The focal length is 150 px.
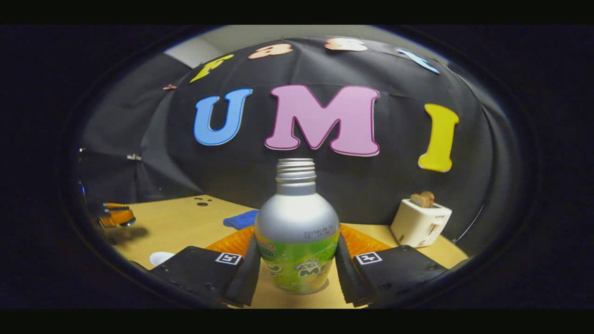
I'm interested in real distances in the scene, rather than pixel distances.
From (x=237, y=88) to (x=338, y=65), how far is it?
1.471 ft

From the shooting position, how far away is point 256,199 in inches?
23.11

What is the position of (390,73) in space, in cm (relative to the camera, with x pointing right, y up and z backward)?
(38.3, 45.3, -39.0)

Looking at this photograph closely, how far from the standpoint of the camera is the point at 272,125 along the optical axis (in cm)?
52.3

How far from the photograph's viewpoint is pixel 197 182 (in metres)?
0.606

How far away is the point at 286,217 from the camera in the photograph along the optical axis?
0.308 feet

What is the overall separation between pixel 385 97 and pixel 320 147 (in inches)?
13.34

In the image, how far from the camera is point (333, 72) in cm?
45.0

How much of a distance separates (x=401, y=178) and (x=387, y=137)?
17.4 cm

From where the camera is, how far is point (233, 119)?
1.772 feet

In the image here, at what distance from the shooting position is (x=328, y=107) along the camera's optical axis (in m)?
0.470

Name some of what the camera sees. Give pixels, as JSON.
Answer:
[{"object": "upright water bottle", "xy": [297, 232]}]

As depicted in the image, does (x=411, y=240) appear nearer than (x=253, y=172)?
Yes

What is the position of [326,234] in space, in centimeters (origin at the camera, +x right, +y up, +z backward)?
(2.0, -5.0, -9.2)

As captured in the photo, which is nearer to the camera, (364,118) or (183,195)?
(364,118)

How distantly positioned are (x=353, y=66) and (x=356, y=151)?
413mm

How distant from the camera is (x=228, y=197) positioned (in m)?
0.615

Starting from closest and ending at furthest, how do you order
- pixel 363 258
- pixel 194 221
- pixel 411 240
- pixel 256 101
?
pixel 363 258 < pixel 411 240 < pixel 194 221 < pixel 256 101
